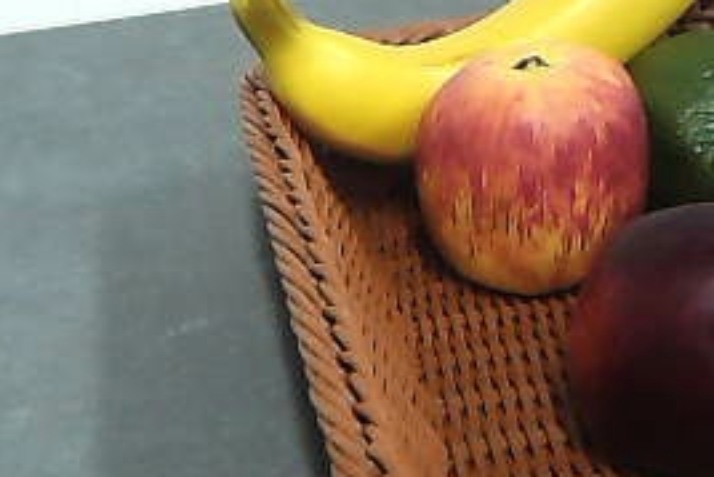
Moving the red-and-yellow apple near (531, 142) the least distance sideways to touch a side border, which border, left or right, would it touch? right
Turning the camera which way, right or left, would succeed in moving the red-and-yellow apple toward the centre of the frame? right
